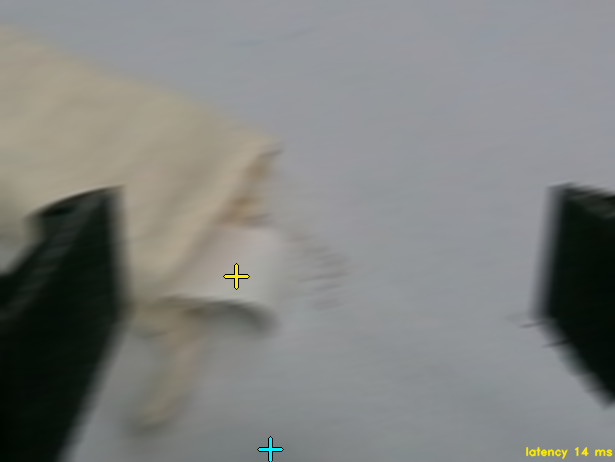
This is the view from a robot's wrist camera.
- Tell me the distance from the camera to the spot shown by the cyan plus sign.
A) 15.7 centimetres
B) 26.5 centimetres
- A
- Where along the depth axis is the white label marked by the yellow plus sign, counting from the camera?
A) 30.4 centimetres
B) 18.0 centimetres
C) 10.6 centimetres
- B
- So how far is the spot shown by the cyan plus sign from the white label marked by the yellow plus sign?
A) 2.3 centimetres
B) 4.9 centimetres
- B
